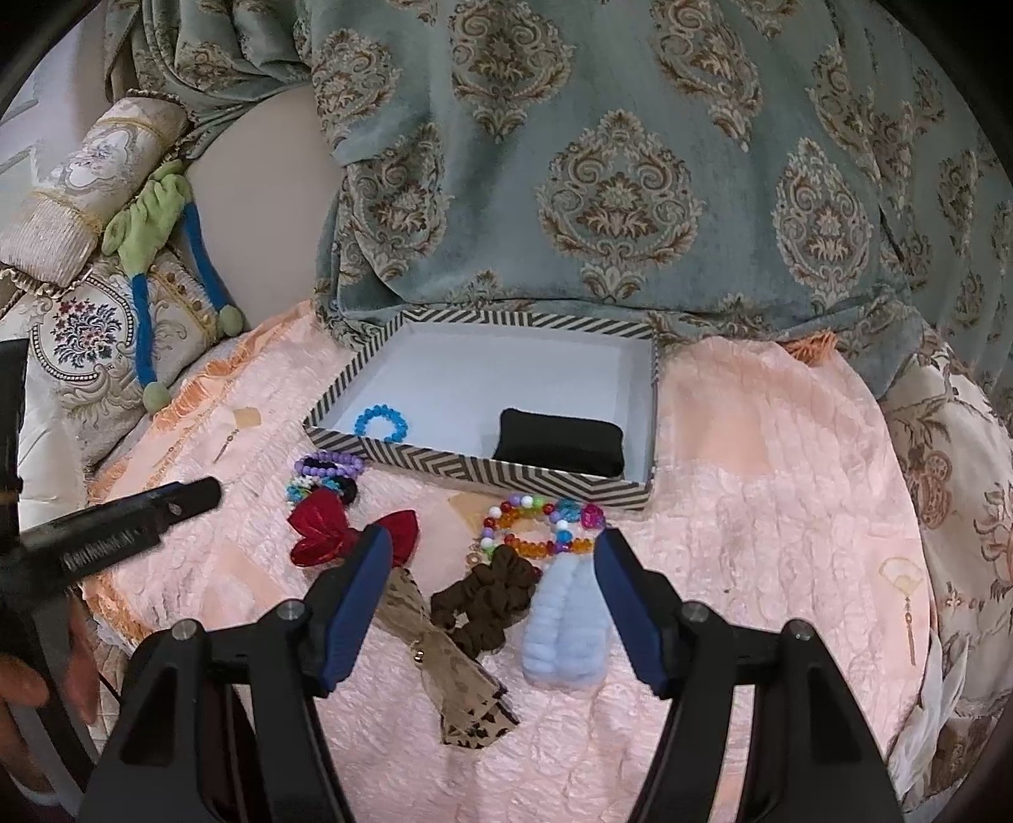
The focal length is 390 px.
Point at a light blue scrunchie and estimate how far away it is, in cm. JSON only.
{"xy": [568, 627], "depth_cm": 18.8}
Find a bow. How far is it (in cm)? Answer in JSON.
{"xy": [318, 518], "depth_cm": 27.7}
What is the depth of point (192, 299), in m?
0.66
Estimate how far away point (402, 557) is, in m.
0.27
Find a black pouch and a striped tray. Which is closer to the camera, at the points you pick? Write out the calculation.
Black pouch: at (568, 444), depth ~ 30.2 cm
Striped tray: at (617, 492), depth ~ 27.1 cm
Comparison: 27.1 < 30.2
Closer to the camera: striped tray
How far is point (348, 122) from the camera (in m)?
0.41
